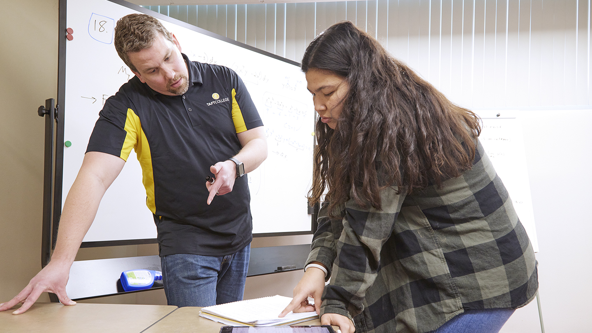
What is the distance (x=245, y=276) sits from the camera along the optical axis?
4.48ft

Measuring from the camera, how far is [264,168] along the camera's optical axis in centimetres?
226

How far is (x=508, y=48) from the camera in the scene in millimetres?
2555

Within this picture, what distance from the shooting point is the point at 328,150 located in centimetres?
100

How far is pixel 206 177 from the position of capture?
48.4 inches

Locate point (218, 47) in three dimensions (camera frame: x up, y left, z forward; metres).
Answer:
(0.65, 0.42, 2.04)

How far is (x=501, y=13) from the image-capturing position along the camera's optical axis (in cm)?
256

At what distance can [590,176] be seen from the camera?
8.16ft

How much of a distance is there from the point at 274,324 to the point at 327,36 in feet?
2.13

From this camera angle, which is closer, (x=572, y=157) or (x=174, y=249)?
(x=174, y=249)

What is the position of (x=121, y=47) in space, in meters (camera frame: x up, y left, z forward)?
(0.38, 0.56, 1.19)

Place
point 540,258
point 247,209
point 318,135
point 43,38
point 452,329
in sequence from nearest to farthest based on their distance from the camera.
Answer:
point 452,329
point 318,135
point 247,209
point 43,38
point 540,258

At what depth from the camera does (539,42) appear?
253 centimetres

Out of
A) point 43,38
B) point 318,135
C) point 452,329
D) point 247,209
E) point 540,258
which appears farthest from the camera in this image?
point 540,258

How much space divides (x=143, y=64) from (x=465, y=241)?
3.44 ft

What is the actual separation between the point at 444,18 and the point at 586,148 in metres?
1.30

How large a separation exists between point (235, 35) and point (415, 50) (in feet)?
4.28

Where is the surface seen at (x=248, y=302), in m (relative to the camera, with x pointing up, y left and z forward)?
(-0.35, 0.12, 0.95)

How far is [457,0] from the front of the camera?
259cm

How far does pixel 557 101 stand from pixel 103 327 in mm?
2880

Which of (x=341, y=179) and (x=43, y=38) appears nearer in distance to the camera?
(x=341, y=179)

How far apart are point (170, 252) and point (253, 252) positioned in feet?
3.04

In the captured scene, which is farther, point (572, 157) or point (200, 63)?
point (572, 157)
